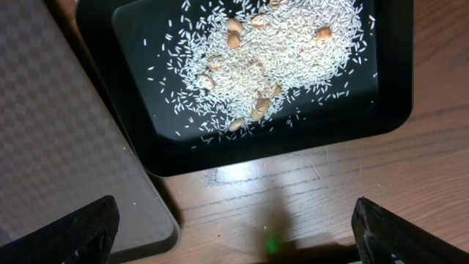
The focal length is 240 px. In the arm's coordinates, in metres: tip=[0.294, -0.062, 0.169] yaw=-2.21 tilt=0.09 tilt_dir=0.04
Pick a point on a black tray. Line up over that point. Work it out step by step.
Black tray: at (116, 23)
Where the gripper would land: (242, 106)
Error right in the image ≈ -0.129 m
Error up in the image ≈ 0.085 m
Image right, in the arm's axes = (cos(yaw), sin(yaw)) = (cos(-2.21), sin(-2.21)) = (-0.597, -0.803)
Image up, in the arm's axes = (-sin(yaw), cos(yaw)) = (0.803, -0.597)
Move = error right * image right + error up * image up = -0.129 * (-0.597, -0.803) + 0.085 * (0.803, -0.597) = (0.145, 0.053) m
New position = tip + move = (0.294, -0.062) + (0.145, 0.053) = (0.439, -0.009) m
Length of the move = sqrt(0.145^2 + 0.053^2) = 0.154 m
Lined up before the move (within 0.02 m)? 0.154 >= 0.02, so no
